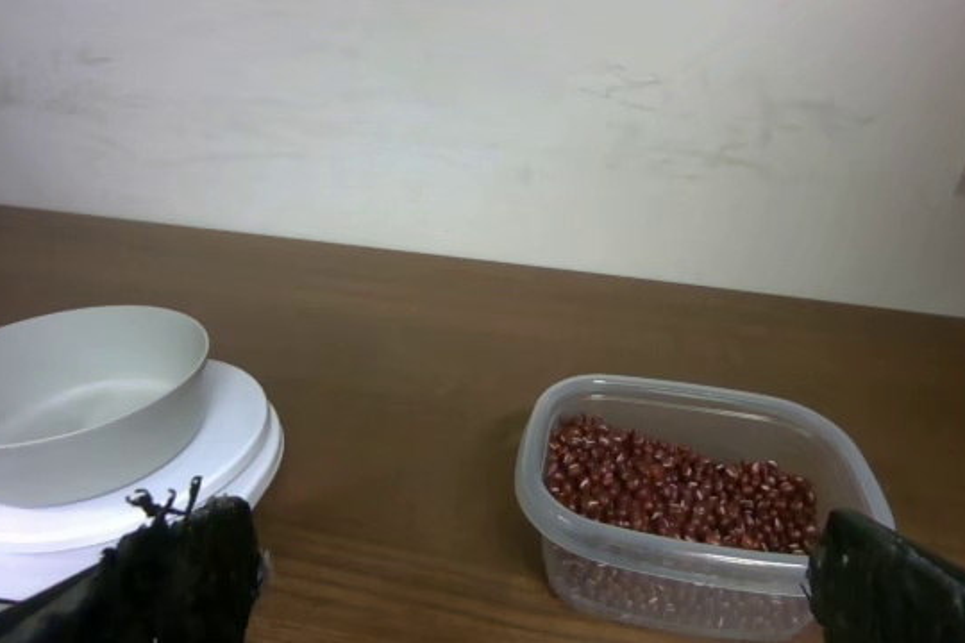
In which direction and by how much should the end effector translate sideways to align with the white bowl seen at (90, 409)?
left: 0.249 meters
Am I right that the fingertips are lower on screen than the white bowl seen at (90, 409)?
yes
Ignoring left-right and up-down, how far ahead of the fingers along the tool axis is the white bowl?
about 0.191 meters
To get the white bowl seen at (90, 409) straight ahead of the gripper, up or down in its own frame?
down
